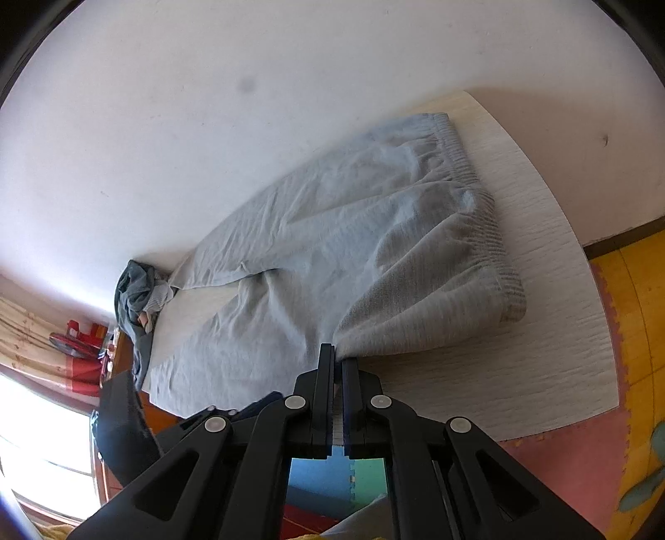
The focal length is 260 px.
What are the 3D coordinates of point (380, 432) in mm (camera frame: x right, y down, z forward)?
(15, 46, 68)

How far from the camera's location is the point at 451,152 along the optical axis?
0.204m

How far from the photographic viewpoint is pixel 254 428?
2.46 inches

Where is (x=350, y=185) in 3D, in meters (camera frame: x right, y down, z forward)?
(0.021, -0.108, 0.271)

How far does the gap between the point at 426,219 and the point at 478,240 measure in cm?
4.7

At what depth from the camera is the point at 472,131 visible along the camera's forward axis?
20.5 centimetres

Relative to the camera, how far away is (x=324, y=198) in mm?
288

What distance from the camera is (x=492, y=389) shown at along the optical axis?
0.119 meters

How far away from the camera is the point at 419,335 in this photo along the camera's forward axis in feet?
0.376

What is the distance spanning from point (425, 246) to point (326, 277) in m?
0.113

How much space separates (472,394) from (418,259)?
0.088m

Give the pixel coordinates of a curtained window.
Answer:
(38, 416)

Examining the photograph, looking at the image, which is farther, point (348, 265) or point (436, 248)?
point (348, 265)

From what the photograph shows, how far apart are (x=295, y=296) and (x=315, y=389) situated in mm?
161

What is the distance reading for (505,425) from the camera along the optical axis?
0.341 feet

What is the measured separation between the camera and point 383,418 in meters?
0.070

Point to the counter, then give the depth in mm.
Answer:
[540,332], 114 mm

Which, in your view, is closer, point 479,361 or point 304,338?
point 479,361
